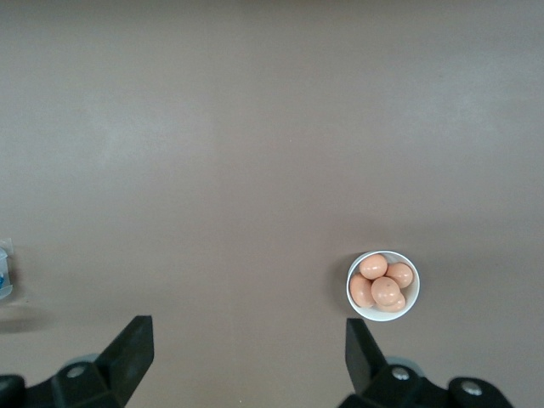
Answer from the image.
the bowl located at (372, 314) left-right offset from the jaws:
Right: 17cm.
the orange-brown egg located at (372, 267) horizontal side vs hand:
Right.
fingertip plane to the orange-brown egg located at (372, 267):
35cm.
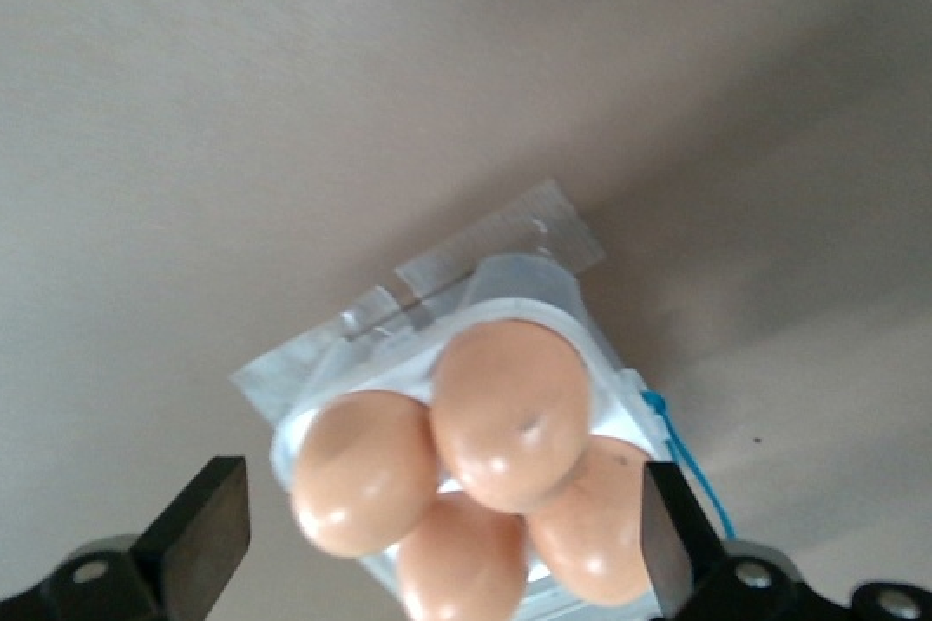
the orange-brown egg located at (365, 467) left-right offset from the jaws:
Left: 2cm.
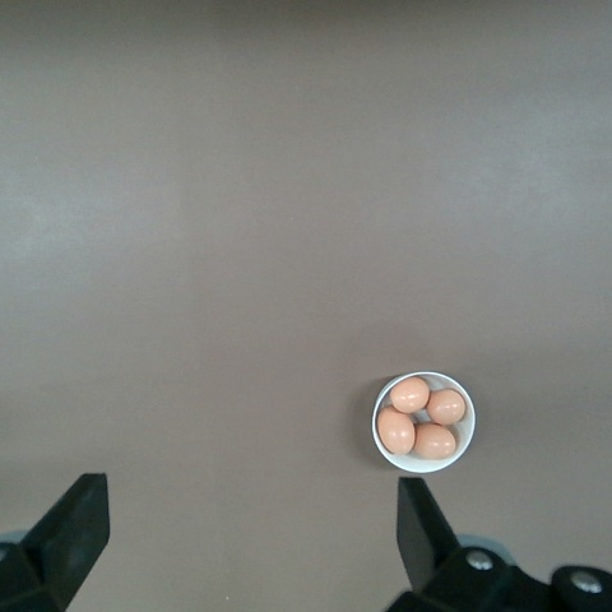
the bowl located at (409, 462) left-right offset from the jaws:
Right: 15cm.
